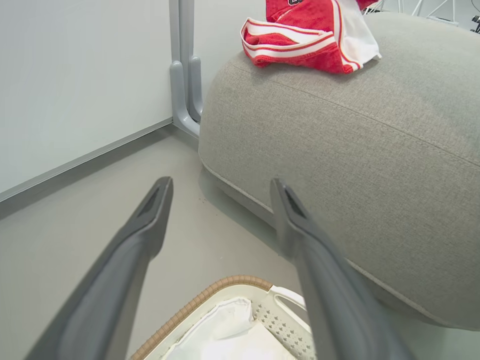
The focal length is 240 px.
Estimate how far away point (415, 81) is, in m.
0.330
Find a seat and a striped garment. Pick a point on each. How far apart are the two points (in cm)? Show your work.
Seat: pixel (373, 150), depth ~ 30.3 cm
Striped garment: pixel (308, 43), depth ~ 33.5 cm
Offset across the image ~ 17.0 cm
Depth offset = 33.5 - 30.3 = 3.2 cm
Total distance = sqrt(offset across the image**2 + depth offset**2) = sqrt(17.0**2 + 3.2**2) = 17.3 cm
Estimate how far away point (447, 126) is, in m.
0.277
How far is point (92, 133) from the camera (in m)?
0.593
